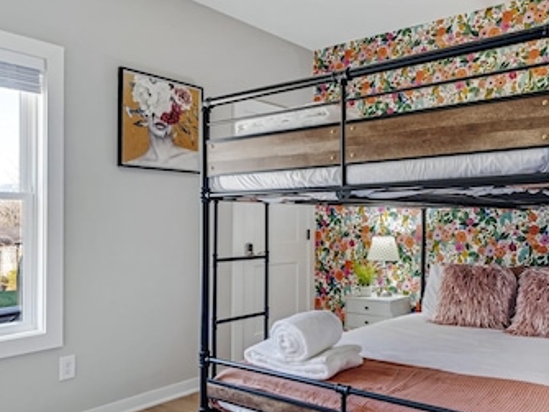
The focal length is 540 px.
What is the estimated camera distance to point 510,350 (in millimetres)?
2494

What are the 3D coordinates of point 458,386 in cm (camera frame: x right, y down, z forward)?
(69, 68, 195)

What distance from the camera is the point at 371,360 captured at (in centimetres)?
241

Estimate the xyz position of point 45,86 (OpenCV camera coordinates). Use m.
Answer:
(-1.22, -0.64, 3.18)

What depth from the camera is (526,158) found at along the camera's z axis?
1.49 meters

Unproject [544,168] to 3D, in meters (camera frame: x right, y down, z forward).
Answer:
(0.77, -0.11, 1.45)

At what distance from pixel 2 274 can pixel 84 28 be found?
1446mm

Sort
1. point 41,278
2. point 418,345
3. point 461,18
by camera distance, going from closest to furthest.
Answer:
point 418,345 → point 41,278 → point 461,18

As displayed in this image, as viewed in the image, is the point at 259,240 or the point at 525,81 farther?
the point at 259,240

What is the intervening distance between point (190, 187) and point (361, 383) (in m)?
2.22

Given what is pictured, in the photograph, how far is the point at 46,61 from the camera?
318 cm

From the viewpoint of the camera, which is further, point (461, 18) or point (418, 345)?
point (461, 18)

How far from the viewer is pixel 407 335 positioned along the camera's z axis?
2903mm

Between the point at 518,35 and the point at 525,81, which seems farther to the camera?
the point at 525,81

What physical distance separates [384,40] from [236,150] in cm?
257

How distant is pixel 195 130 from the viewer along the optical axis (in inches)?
155

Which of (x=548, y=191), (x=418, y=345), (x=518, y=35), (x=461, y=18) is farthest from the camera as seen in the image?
(x=461, y=18)

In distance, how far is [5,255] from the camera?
312cm

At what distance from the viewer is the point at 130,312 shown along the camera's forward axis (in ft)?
11.6

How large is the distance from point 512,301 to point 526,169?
1.87 meters

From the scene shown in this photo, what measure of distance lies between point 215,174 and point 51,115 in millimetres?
1219

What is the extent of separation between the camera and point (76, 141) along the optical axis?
3.31 meters

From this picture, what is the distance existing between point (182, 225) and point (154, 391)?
1.10 m
